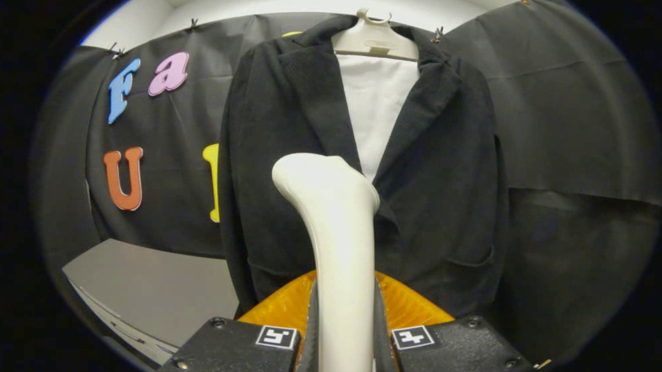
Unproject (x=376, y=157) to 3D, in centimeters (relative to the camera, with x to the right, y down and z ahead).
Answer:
(4.8, -3.6, 22.6)

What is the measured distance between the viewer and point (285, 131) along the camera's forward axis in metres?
0.232

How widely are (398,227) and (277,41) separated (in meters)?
0.342

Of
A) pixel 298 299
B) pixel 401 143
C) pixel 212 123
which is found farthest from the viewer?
pixel 212 123

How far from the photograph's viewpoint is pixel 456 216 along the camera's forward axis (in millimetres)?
229

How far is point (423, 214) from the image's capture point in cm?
22.7

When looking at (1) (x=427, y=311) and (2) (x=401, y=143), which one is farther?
(2) (x=401, y=143)

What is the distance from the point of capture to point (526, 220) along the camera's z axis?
0.373m

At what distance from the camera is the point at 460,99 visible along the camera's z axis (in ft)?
0.744

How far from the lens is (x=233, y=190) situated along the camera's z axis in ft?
0.909

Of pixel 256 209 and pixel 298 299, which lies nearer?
pixel 298 299

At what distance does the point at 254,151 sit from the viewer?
0.242m

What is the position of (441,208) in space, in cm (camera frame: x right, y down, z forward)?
(13.0, 3.0, 22.8)

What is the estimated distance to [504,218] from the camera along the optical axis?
25.7 cm

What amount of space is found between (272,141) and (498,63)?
27.03 inches

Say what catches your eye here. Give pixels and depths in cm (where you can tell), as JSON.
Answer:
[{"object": "white hanger", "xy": [374, 41]}, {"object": "white shirt", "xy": [378, 103], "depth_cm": 23.3}, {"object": "white garment steamer", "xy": [337, 238]}, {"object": "grey tabletop", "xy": [151, 290]}, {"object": "dark blazer", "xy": [438, 197], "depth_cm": 22.8}]

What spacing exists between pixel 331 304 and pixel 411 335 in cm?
4.8

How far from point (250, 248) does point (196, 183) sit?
24.23 inches
